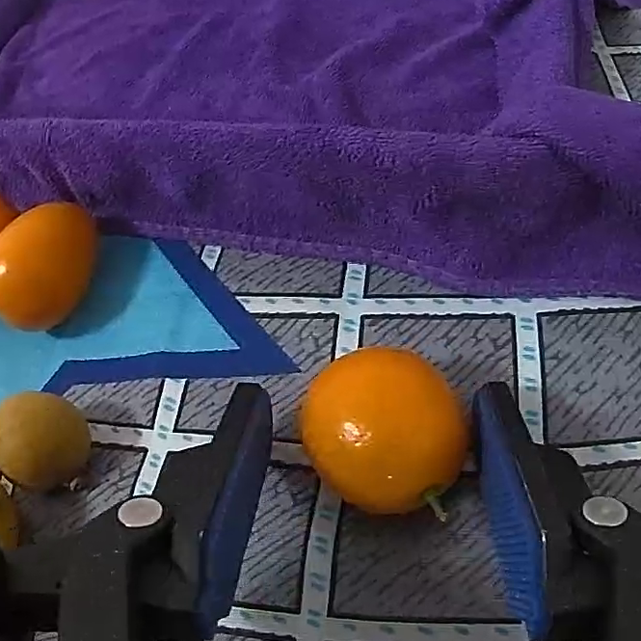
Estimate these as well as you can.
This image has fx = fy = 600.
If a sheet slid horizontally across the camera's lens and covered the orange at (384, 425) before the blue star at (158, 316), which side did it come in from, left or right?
right
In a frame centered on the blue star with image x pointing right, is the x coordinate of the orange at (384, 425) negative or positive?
positive
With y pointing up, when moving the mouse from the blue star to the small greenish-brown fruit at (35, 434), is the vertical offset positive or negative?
negative
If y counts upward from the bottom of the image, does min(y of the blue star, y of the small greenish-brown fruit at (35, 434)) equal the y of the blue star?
no
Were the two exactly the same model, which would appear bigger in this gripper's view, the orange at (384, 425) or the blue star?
the orange
